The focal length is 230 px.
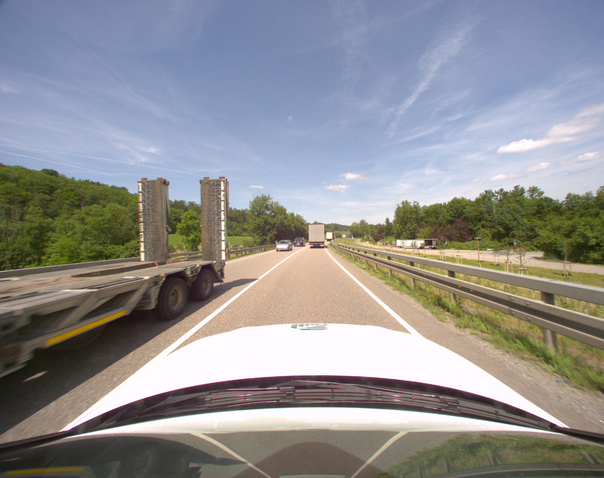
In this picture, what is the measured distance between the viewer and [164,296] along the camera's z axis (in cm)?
413

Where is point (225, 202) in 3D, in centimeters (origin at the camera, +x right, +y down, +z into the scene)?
(-276, -119, 770)

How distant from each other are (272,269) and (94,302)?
9126 mm

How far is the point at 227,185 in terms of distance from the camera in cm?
785

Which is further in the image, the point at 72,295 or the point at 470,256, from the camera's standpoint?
the point at 470,256

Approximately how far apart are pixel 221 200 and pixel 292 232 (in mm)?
63459

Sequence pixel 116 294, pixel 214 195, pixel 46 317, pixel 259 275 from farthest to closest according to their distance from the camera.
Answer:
pixel 259 275, pixel 214 195, pixel 116 294, pixel 46 317

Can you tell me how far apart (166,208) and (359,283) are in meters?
7.09

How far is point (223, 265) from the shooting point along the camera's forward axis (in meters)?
7.40

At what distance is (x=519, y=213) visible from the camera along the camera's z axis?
6178 centimetres

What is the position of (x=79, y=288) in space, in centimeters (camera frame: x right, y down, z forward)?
(-304, 67, 302)

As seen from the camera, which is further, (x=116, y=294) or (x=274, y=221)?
(x=274, y=221)

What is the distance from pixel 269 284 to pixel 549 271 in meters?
43.3

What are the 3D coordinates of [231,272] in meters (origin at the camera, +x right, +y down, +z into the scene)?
(-2.52, 1.16, 7.57)

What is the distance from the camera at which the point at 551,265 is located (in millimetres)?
35848

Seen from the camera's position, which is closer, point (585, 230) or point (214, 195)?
point (214, 195)

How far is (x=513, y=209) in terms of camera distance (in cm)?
6234

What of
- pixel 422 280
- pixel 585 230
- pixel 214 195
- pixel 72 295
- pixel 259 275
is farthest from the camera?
pixel 585 230

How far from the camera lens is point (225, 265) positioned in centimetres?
701

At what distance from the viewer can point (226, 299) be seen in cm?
589

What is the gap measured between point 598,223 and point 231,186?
5835 centimetres

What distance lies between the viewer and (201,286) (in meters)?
5.58

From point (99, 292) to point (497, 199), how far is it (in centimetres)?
10072
